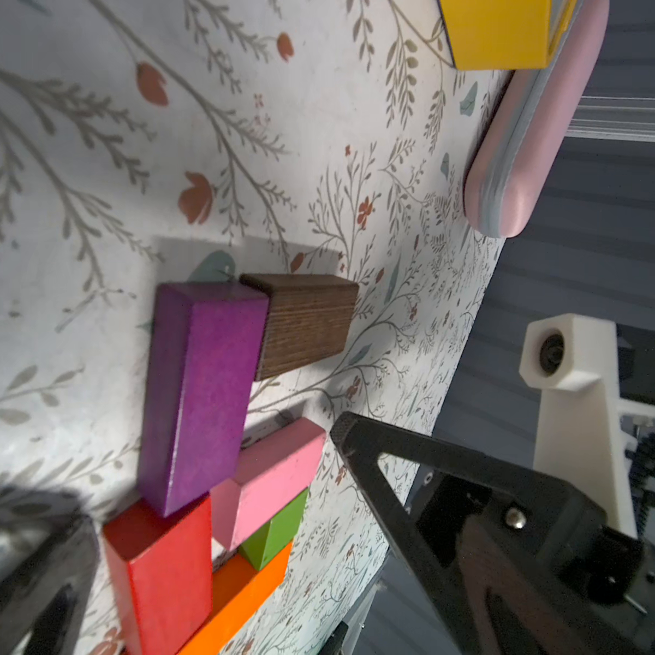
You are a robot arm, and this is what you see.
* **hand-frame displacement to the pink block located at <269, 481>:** left: 5 millimeters; down: 23 millimeters; forward: 37 millimeters
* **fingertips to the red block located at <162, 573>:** left: 35 millimeters; down: 21 millimeters; forward: 3 millimeters
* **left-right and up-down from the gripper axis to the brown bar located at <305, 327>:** right: 8 millimeters; up: 32 millimeters
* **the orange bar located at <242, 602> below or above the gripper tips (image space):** below
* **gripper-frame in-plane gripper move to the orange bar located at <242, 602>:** left: 17 millimeters; down: 84 millimeters
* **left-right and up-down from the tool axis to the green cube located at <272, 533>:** left: 4 millimeters; down: 57 millimeters
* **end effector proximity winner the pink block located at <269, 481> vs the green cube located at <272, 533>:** the pink block
